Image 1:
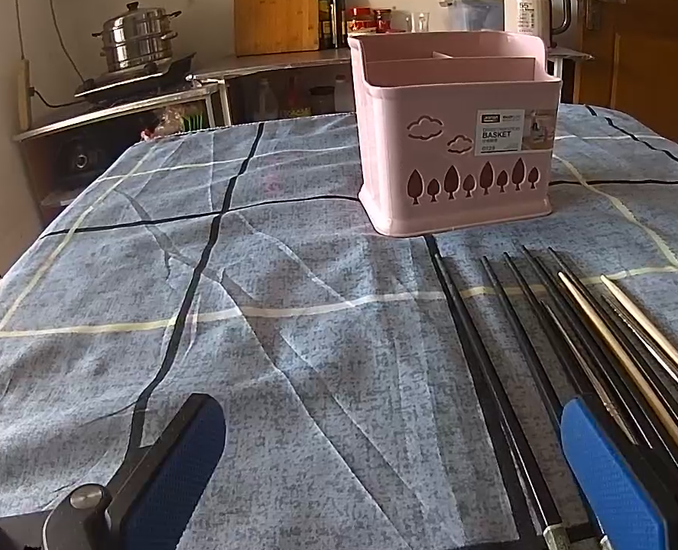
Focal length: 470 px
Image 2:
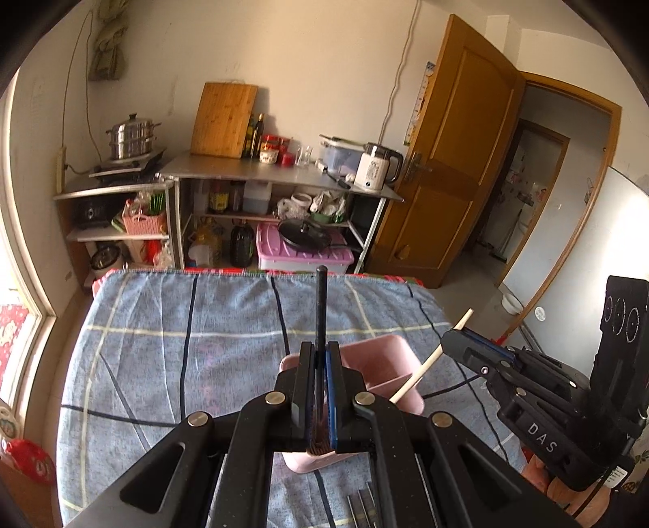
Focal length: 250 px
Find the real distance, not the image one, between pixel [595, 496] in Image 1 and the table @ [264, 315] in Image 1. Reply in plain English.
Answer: They're about 21.5 cm apart.
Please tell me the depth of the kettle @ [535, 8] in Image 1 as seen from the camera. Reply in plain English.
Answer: It's about 111.4 cm away.
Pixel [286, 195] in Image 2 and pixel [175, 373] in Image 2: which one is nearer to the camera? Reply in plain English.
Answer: Pixel [175, 373] in Image 2, by the look of it.
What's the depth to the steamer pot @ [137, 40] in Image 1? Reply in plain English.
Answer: Close to 127.0 cm.
